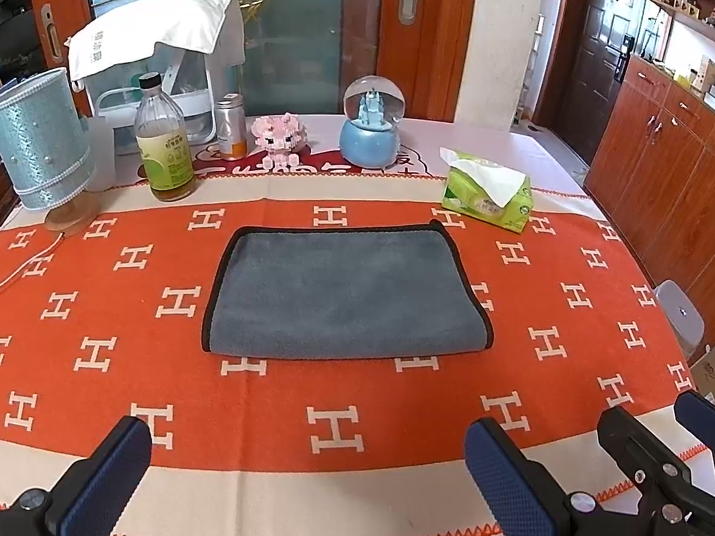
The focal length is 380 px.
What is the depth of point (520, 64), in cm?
59.9
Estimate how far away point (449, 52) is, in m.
0.604
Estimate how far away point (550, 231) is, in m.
0.499
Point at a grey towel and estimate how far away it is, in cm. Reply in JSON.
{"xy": [294, 293], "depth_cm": 40.9}
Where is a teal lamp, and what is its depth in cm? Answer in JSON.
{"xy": [33, 123], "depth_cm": 34.1}
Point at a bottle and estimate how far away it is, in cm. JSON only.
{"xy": [159, 123], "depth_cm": 43.5}
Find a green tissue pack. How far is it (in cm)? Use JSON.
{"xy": [466, 197], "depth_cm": 48.2}
